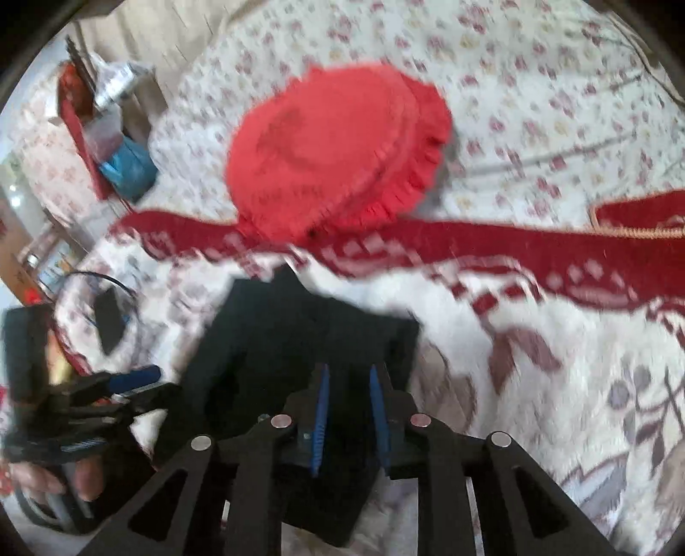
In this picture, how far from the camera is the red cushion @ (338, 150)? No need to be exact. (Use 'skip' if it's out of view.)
32cm
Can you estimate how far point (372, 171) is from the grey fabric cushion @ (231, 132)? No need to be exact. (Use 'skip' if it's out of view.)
skip
